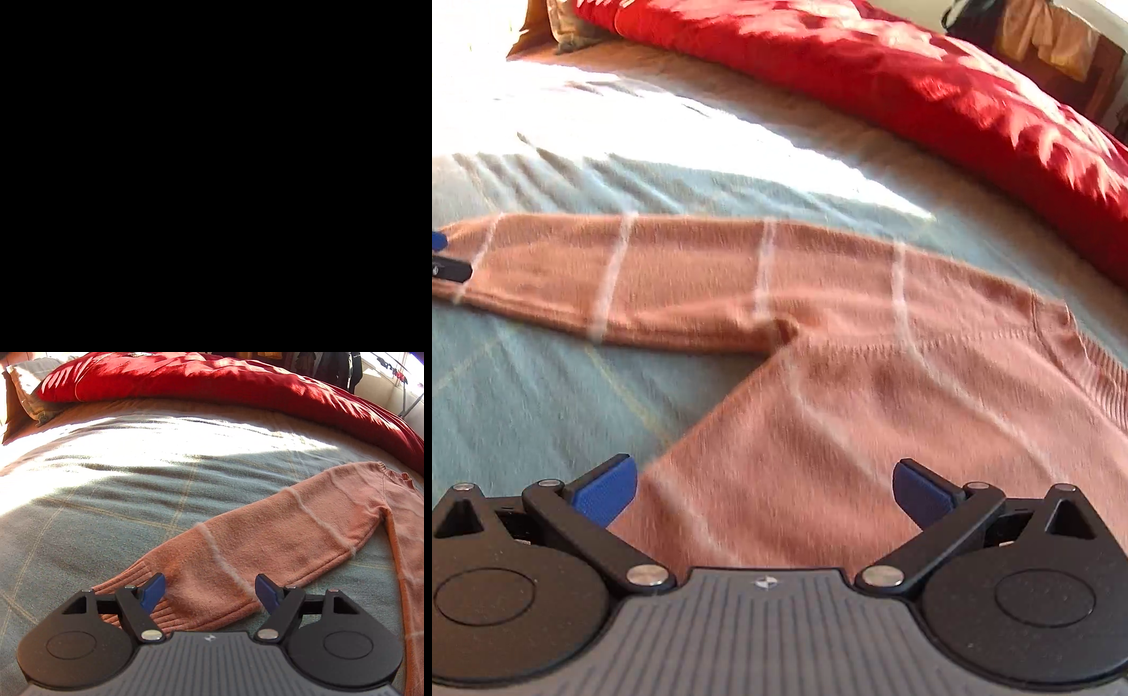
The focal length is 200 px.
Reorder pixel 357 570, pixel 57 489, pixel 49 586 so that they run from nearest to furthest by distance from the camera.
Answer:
pixel 49 586, pixel 357 570, pixel 57 489

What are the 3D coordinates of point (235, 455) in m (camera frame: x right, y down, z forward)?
(0.040, -0.119, 0.294)

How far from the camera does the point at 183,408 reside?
423mm

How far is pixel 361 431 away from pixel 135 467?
645 millimetres

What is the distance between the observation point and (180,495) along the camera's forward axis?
0.756 feet

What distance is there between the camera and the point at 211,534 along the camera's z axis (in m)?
0.19

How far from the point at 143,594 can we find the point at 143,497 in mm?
147

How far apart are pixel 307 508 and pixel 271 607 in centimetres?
17.1

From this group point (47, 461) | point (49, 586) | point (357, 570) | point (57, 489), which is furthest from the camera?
point (47, 461)

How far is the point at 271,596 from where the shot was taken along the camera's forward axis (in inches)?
4.26

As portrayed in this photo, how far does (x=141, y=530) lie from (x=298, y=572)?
0.525 ft

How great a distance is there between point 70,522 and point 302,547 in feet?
0.85

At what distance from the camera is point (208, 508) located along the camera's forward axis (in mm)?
221

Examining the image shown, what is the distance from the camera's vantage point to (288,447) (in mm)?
337

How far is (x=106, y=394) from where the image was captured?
426 mm

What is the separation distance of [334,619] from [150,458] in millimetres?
290

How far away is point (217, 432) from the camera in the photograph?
0.34m

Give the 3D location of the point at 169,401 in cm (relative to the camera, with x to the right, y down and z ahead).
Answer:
(-11.0, -35.4, 44.7)

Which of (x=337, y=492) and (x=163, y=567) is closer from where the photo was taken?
(x=163, y=567)

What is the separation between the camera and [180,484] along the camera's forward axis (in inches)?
9.49

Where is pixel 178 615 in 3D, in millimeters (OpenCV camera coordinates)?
(-25, 67, 145)

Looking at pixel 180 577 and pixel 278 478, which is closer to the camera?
pixel 180 577
